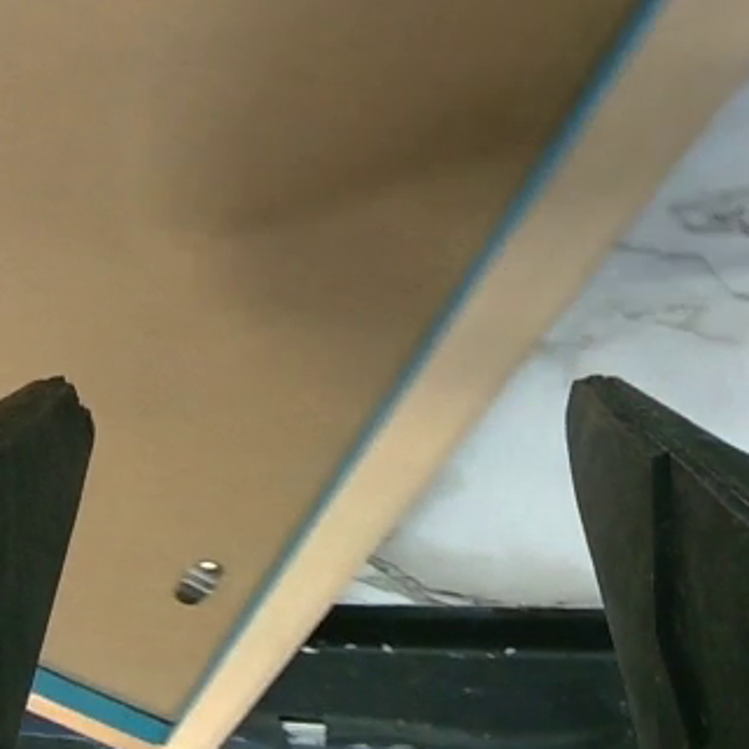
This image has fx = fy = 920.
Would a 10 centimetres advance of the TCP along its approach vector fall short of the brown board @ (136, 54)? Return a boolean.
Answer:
false
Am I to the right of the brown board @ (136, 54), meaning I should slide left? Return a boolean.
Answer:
true
